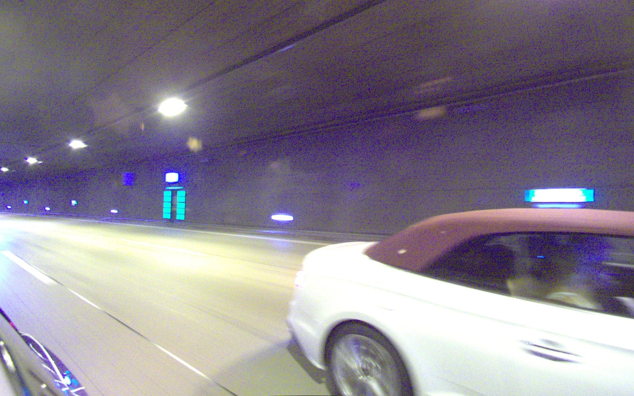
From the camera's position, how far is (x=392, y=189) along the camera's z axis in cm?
1125

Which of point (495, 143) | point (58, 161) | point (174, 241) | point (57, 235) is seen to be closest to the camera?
point (495, 143)

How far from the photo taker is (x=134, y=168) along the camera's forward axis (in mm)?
25185

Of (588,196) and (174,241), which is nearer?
(588,196)

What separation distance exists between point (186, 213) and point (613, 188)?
63.3 ft

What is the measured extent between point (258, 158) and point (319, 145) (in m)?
3.84

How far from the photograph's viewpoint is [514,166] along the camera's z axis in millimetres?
8846

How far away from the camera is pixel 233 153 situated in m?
17.2

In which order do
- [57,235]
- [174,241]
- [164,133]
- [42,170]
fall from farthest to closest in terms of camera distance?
[42,170]
[57,235]
[164,133]
[174,241]

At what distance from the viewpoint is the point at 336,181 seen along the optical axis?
12780 millimetres

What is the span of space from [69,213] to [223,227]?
27243mm

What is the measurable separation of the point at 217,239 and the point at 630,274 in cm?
1341

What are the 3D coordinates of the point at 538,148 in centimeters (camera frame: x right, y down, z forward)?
(586, -123, 853)

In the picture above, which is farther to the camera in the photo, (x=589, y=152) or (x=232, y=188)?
(x=232, y=188)

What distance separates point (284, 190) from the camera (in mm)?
14619

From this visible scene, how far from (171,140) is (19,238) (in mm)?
8060

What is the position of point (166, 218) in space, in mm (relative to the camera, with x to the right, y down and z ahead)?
(-9572, 1389, 21704)

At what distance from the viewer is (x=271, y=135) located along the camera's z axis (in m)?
14.9

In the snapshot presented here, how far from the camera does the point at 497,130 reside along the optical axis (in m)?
9.19

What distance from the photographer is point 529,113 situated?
8.75 meters

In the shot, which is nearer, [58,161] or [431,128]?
[431,128]

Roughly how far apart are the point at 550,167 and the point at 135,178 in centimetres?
2590

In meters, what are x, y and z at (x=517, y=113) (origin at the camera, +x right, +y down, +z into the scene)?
(5.54, -2.19, 8.90)
